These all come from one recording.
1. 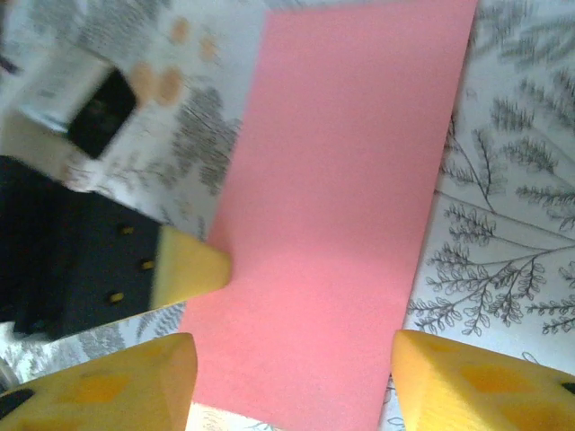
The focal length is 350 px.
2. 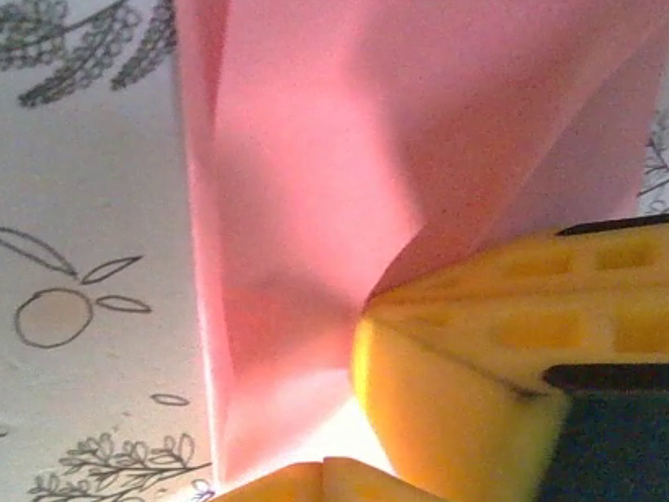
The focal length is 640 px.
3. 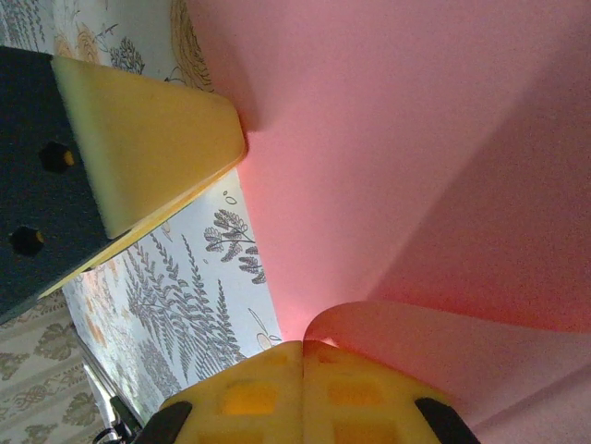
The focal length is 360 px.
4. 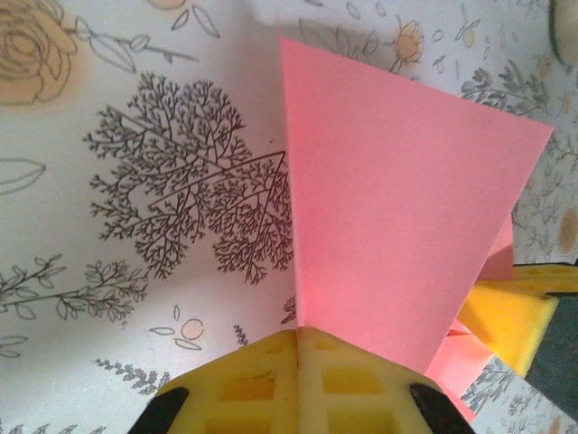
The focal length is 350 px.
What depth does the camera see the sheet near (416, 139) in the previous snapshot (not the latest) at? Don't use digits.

seven centimetres

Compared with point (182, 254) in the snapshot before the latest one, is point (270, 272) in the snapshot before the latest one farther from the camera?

nope

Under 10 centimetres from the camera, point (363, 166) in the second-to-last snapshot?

yep

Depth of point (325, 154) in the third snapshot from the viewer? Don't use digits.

eight centimetres

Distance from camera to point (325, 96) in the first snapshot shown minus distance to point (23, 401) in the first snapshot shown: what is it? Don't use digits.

eleven centimetres

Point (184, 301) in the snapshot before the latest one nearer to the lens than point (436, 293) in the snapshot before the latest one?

nope

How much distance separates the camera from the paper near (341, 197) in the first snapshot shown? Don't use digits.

sixteen centimetres

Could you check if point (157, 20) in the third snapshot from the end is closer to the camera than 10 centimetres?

yep

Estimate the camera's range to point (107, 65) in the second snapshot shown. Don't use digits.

seven centimetres

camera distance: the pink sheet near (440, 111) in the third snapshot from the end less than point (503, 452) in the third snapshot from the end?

nope

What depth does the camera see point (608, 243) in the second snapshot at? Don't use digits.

ten centimetres

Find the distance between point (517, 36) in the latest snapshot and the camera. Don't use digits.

twenty centimetres

